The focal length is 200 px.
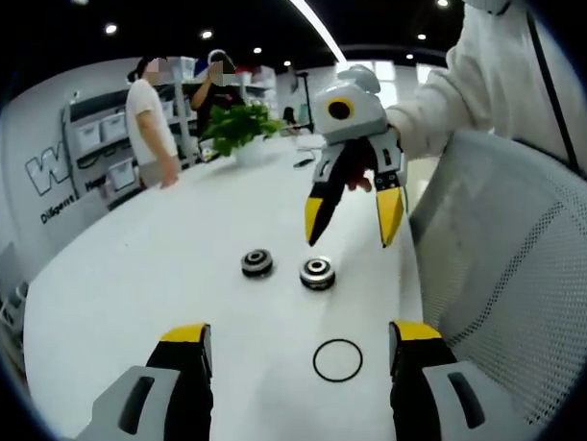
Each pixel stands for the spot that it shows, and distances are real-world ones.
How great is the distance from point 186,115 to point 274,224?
8.439 ft

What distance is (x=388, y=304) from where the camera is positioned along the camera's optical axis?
7.37 inches

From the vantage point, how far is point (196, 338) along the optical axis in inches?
3.24

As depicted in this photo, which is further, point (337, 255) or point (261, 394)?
point (337, 255)

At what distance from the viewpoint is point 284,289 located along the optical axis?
228 millimetres

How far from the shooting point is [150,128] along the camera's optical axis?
30.97 inches

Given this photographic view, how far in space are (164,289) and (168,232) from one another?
19.8 centimetres

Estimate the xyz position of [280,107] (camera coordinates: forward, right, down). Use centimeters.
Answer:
(472.5, -36.0, -296.2)

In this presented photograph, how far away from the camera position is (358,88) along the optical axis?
167 millimetres

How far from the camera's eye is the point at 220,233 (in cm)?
36.2

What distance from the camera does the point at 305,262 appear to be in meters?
0.237

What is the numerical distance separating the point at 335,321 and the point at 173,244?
1.087 ft

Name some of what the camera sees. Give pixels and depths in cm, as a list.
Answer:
- potted plant [240,124]: 74.8 cm

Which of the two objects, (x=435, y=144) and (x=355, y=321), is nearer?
(x=355, y=321)

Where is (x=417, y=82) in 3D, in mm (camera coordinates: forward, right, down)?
(3349, 2918, -3361)

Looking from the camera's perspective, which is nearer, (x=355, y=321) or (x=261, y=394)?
(x=261, y=394)

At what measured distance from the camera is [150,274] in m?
0.272

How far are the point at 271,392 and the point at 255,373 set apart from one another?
24mm
